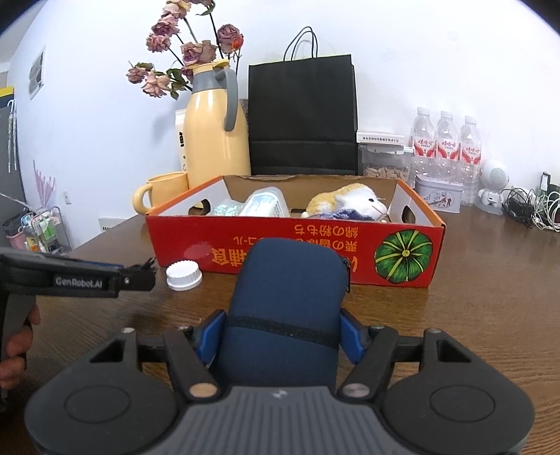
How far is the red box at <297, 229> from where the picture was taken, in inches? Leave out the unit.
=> 9.6
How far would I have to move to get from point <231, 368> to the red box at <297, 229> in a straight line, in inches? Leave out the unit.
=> 6.3
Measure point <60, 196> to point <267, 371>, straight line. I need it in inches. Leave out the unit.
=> 73.3
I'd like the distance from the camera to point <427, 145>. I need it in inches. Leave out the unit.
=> 19.8
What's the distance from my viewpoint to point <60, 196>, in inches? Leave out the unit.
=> 47.8
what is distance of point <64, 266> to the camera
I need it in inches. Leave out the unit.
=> 4.5
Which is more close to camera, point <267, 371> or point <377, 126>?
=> point <267, 371>
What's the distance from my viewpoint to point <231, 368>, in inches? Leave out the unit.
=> 4.3
